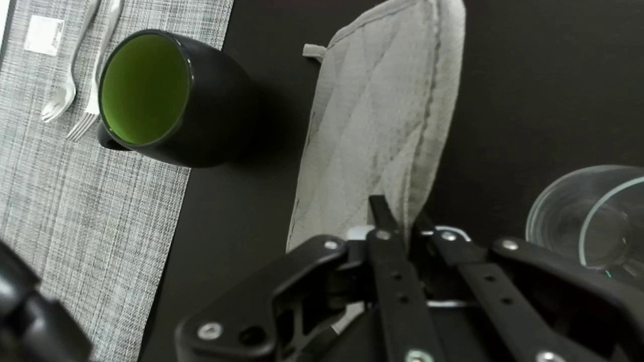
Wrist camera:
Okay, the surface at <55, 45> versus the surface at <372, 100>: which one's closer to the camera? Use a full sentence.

Of the surface at <372, 100> and the surface at <55, 45>, the one nearer the lens is the surface at <372, 100>.

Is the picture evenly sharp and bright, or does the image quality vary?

It varies, with the placemat at left looking bright and the tabletop very dark, and the image is a little soft and grainy.

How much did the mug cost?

The photo can't show that.

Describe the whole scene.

A black robotic gripper is holding a pale quilted fabric item over a dark surface. To the left, a dark mug with a green interior sits by a woven grey placemat with a fork and a spoon on it. A clear glass is at the right edge.

